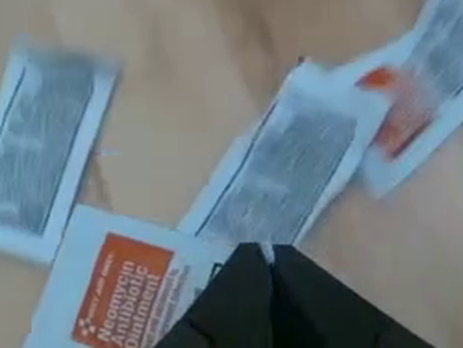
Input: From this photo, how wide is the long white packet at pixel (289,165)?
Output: Around 1.0 inches
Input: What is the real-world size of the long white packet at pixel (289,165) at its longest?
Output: Around 1.9 inches
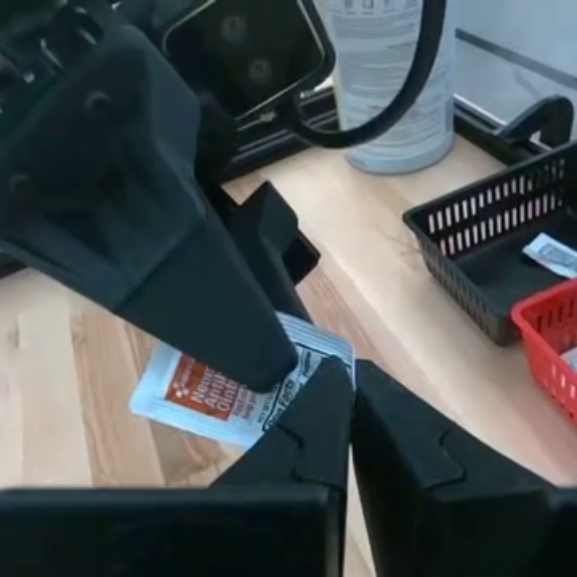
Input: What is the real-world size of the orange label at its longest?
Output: Around 0.6 inches
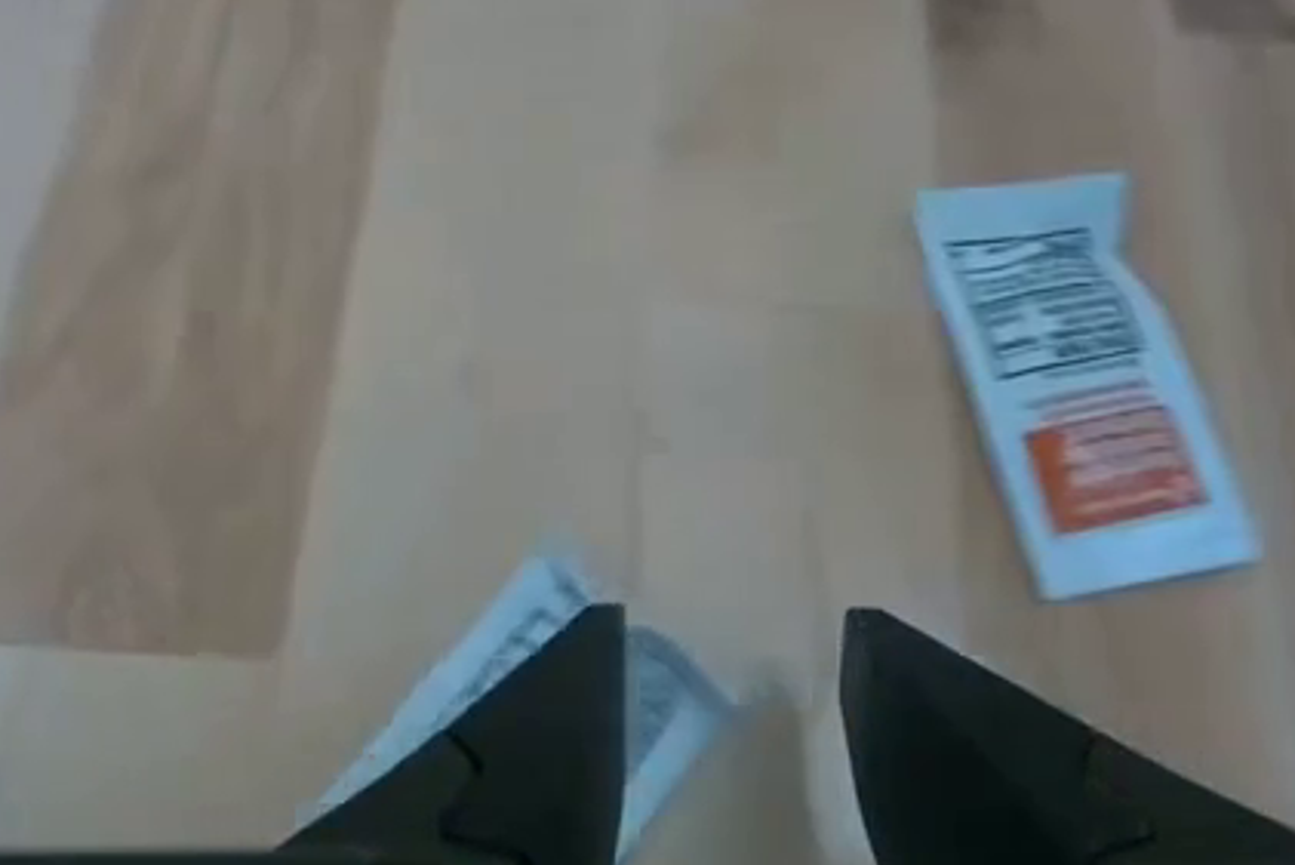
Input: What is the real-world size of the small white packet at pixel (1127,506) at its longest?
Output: Around 2.5 inches
